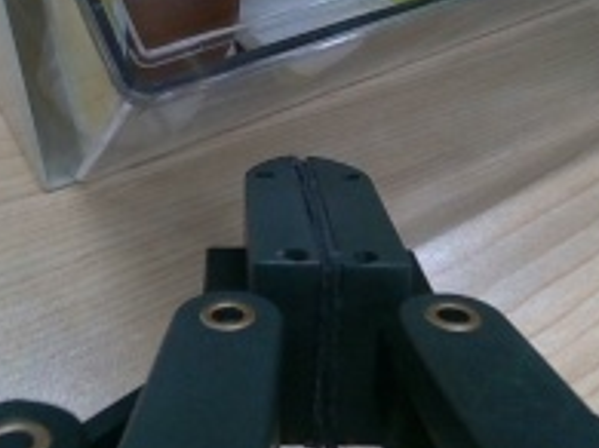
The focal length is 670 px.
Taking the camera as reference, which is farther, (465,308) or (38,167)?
(38,167)

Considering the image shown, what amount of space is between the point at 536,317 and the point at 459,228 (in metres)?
0.035

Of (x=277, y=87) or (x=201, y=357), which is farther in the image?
(x=277, y=87)

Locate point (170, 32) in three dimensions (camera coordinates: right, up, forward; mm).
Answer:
(-24, 36, 124)

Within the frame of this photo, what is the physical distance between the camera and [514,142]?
0.238 meters

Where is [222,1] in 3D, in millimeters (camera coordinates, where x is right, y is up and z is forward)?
(-16, 45, 135)

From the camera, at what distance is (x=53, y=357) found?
0.532 feet

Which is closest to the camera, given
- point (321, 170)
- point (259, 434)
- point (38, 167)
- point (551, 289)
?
point (259, 434)

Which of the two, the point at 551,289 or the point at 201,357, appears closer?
the point at 201,357

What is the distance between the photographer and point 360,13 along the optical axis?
135 mm

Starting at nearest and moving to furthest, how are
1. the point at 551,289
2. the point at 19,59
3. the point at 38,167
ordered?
the point at 19,59
the point at 38,167
the point at 551,289

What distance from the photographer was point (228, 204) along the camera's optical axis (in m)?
0.198

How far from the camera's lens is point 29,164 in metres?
0.191

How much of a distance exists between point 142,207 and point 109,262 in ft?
0.068

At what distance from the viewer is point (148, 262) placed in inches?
7.17

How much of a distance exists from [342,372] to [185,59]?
0.062 m

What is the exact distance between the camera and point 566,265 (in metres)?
0.212

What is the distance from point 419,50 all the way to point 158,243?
11.9 cm

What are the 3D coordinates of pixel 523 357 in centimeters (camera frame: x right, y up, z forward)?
(2.4, -1.4, 7.2)

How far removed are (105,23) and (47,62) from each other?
5.6 centimetres

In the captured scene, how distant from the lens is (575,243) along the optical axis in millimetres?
218

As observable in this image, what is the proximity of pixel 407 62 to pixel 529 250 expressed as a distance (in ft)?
0.269

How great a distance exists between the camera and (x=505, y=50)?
10.46 inches
